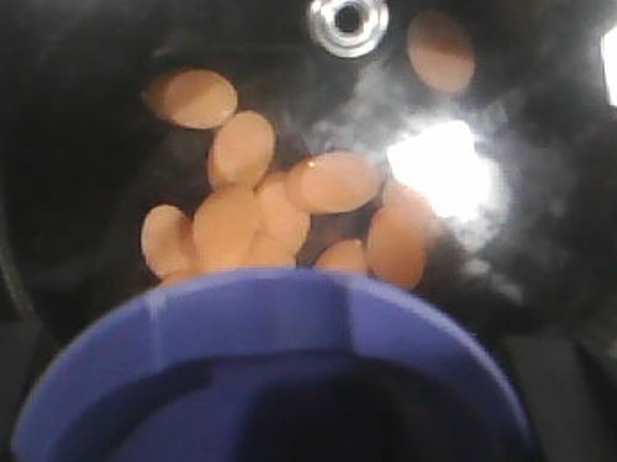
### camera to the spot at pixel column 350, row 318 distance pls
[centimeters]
Depth: 9.6 cm.

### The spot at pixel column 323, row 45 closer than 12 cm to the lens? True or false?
false

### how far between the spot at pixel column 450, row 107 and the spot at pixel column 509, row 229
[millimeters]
Roughly 38 mm in a straight line.

